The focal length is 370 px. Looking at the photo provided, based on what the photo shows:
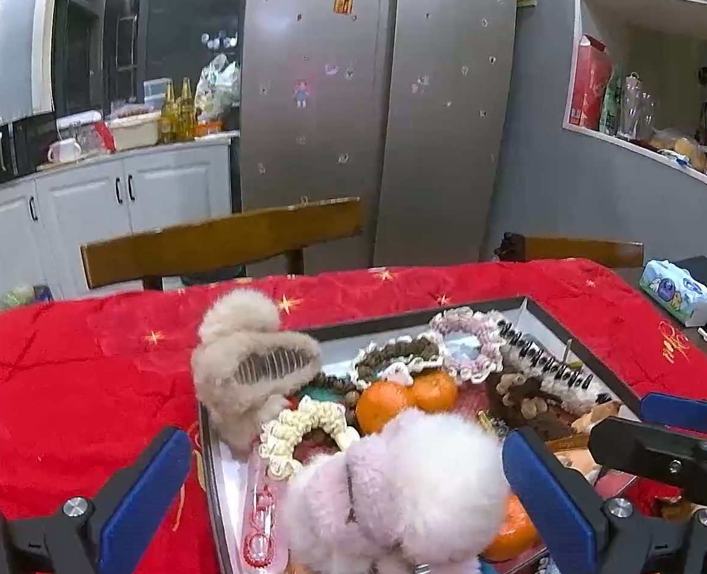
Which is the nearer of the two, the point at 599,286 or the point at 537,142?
the point at 599,286

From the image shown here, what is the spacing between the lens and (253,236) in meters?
0.622

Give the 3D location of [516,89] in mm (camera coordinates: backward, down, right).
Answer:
(-1117, -733, 589)

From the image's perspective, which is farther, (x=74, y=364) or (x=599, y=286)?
(x=599, y=286)

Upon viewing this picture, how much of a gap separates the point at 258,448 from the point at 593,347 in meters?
0.346

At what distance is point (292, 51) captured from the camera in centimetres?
87.5

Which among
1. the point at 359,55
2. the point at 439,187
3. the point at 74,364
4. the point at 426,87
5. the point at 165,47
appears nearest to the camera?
the point at 74,364

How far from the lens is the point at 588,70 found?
818 millimetres

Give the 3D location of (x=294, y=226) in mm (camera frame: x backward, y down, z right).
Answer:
(-641, -108, -103)

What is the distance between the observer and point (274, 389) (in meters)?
0.216

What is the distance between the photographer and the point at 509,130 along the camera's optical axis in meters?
1.202

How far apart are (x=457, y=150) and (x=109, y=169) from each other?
51.68 inches

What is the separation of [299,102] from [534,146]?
0.787 m

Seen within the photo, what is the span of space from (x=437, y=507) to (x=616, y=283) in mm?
549

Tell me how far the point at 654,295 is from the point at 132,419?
747 millimetres

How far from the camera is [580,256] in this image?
68.5 cm

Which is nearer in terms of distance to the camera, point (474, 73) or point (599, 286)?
point (599, 286)

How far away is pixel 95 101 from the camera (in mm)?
1333

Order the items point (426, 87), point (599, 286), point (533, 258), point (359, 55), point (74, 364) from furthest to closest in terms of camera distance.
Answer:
point (426, 87) > point (359, 55) > point (533, 258) > point (599, 286) > point (74, 364)

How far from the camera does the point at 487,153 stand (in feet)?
3.935

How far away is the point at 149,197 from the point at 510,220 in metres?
1.406

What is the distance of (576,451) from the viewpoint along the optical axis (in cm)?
17.2

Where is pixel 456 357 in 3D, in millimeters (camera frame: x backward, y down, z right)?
(-269, 53, 78)
